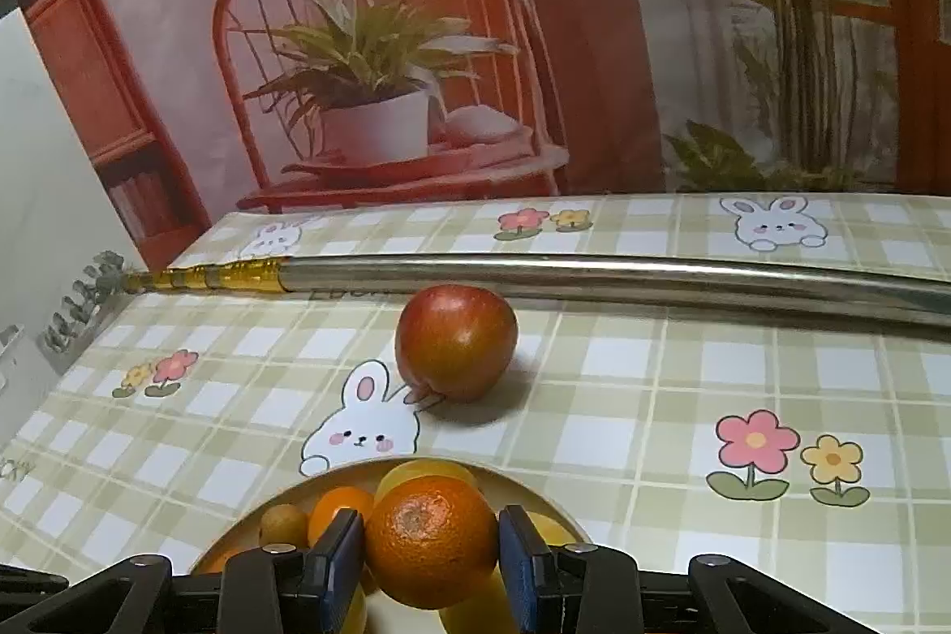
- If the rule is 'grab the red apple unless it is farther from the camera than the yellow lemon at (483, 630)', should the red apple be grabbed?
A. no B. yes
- A
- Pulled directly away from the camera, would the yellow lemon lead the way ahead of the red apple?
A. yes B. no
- B
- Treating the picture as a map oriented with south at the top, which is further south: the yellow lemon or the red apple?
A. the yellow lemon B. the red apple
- B
